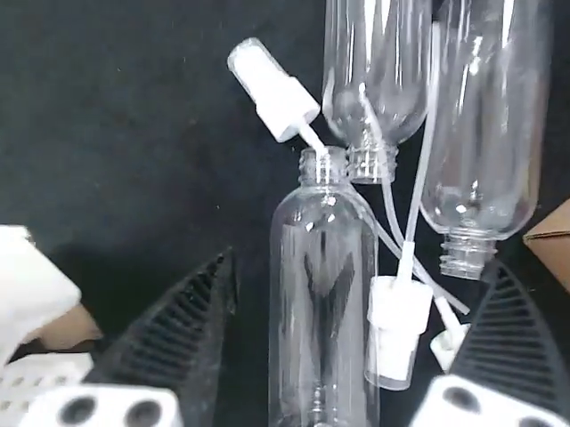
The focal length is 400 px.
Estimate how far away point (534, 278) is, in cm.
17.5
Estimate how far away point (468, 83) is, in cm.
15.9
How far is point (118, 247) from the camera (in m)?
0.185
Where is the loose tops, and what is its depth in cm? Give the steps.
Position in the image: (275, 90)
Opposite edges: (257, 111), (298, 81)
Size in the image = √((298 − 257)² + (111 − 81)²) = 51 px
Real size ≈ 2.2 cm
Depth = focal length × real size ÷ size in the image = 400 × 2.2 ÷ 51 = 17.3 cm
